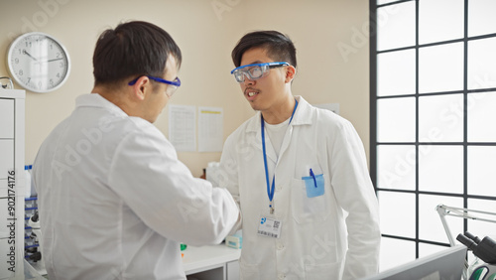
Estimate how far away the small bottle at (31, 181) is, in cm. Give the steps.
Edge pixels: (30, 164), (31, 197)
Physical span ≈ 20.2 cm
Span in the image = sqrt((31 - 30)^2 + (197 - 164)^2) = 33 px
Focal length ≈ 400 px
Distance from the camera = focal length * physical span / span in the image = 400 * 20.2 / 33 = 244.8 cm
